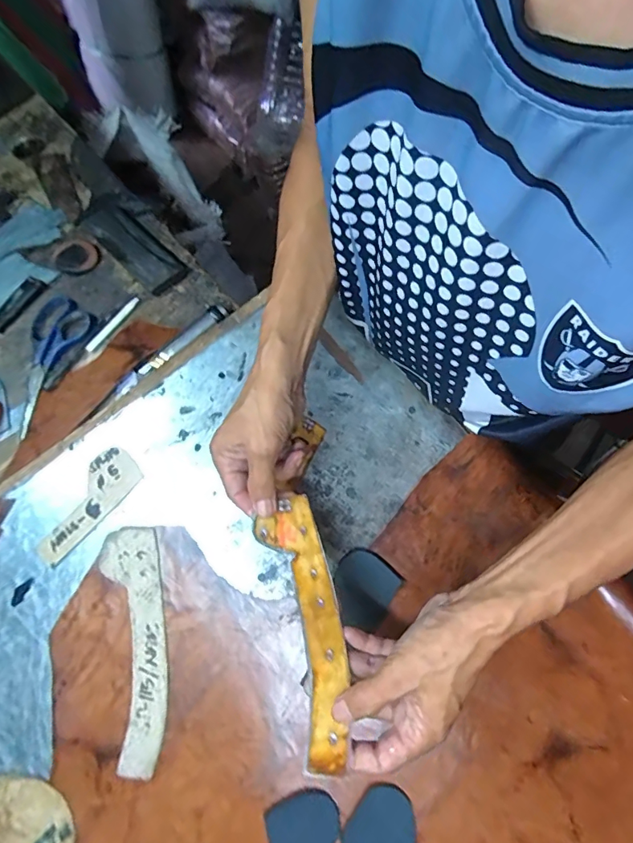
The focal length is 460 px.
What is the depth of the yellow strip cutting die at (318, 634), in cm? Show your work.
Edges: (280, 502), (343, 772)
Real size across the view ≈ 21.8 cm
Size in pixels = √((343 − 280)² + (772 − 502)²) = 277 px
Distance from the camera = focal length × real size ÷ size in pixels = 460 × 21.8 ÷ 277 = 36.2 cm
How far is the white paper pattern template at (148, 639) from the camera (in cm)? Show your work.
Edges: (124, 527), (147, 781)
Real size across the view ≈ 23.6 cm
Size in pixels = √((147 − 124)² + (781 − 527)²) = 255 px
Distance from the camera = focal length × real size ÷ size in pixels = 460 × 23.6 ÷ 255 = 42.6 cm
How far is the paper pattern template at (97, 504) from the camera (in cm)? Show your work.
Edges: (130, 456), (41, 556)
Real size across the view ≈ 13.8 cm
Size in pixels = √((130 − 41)² + (556 − 456)²) = 134 px
Distance from the camera = focal length × real size ÷ size in pixels = 460 × 13.8 ÷ 134 = 47.4 cm
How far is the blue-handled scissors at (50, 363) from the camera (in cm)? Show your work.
Edges: (97, 318), (20, 434)
Real size across the view ≈ 16.7 cm
Size in pixels = √((97 − 20)² + (434 − 318)²) = 139 px
Distance from the camera = focal length × real size ÷ size in pixels = 460 × 16.7 ÷ 139 = 55.3 cm
